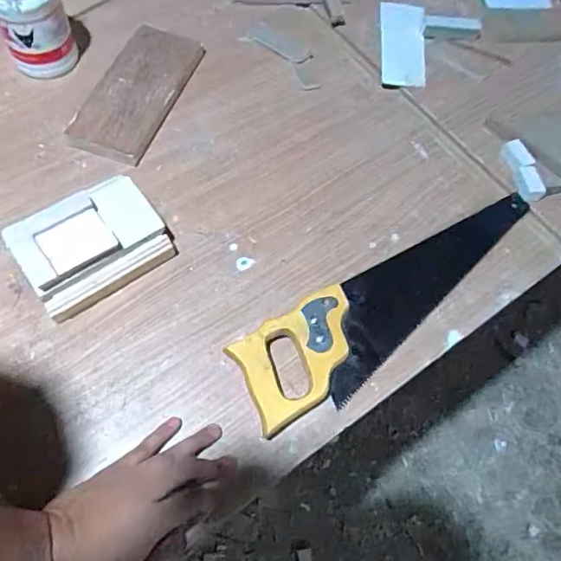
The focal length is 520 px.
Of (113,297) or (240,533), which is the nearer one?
(113,297)

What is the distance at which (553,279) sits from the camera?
1381mm

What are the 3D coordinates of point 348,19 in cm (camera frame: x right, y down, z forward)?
(10.1, -38.9, 77.6)

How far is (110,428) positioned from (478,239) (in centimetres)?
44.7

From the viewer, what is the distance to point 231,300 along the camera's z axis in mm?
551

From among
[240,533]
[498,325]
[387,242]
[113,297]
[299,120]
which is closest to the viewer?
[113,297]

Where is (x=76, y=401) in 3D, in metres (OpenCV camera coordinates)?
(-0.194, 0.115, 0.495)

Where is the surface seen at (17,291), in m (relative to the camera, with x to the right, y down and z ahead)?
(-0.269, 0.011, 0.533)

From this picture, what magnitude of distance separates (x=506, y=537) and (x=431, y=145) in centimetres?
90.8

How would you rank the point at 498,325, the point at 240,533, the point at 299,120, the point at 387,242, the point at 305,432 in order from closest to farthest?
the point at 305,432, the point at 387,242, the point at 299,120, the point at 240,533, the point at 498,325

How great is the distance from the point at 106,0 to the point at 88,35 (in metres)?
0.076

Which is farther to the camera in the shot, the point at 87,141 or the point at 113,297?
the point at 87,141

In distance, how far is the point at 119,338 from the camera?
52.2 cm

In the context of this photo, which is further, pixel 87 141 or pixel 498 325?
pixel 498 325

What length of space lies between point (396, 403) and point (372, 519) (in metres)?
0.260

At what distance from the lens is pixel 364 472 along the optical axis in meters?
1.176

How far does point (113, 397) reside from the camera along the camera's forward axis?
0.498m

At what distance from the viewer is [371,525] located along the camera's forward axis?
3.730ft

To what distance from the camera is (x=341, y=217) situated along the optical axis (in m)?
0.613

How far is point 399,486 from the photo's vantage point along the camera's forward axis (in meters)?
1.171

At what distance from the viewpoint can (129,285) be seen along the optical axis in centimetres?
54.6

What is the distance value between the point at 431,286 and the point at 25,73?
56.8cm

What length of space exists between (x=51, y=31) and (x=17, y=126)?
11.8 centimetres
